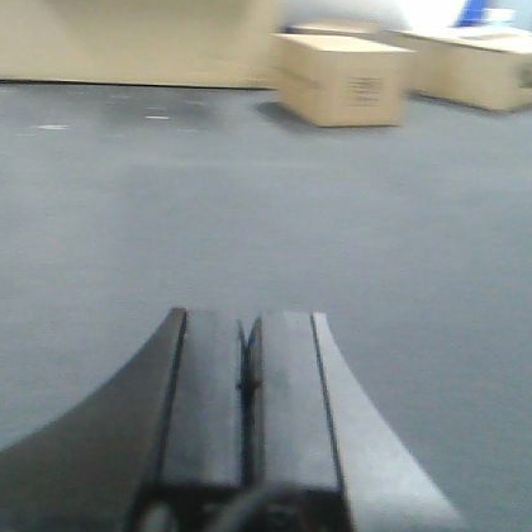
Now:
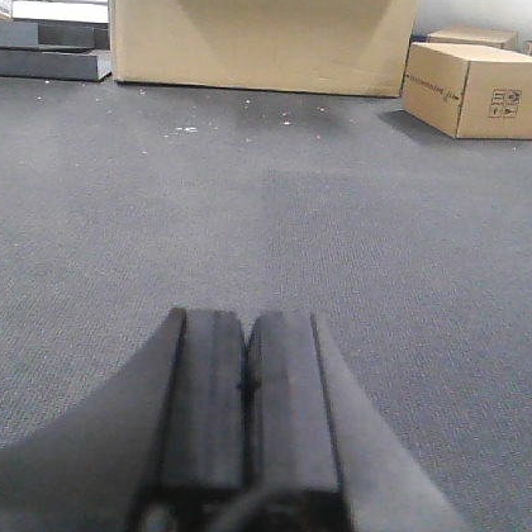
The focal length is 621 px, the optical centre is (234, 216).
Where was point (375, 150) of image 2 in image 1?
[245, 141]
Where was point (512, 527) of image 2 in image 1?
hidden
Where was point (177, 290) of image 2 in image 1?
[18, 297]
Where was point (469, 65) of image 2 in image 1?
[328, 55]
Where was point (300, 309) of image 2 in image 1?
[151, 306]
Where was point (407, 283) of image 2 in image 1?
[264, 271]
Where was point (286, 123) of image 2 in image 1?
[155, 117]
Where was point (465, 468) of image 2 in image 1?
hidden
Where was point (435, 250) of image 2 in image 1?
[294, 236]
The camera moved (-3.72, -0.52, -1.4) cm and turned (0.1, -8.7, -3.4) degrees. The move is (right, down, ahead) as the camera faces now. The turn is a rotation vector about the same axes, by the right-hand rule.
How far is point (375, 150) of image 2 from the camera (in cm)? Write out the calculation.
Same point in image 1: (245, 141)
Lens distortion: small
Without the rotation = (245, 141) rotated by (-0.1, 8.7, 3.4) degrees = (345, 145)
Shift in x = 345 - 375 = -30 px
Pixels from centre = 345 - 234 = 111 px
Depth = (focal length · move right - pixels from centre · move ahead) / shift = (621 · (-3.72) - 111 · (-1.4)) / (-30) = (-2310.12 - (-155.4)) / (-30) = -2154.72 / (-30) = 71.8 cm
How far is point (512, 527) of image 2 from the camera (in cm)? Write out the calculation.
Same point in image 1: hidden, so can't triangulate
Depth ≈ 24.5 cm
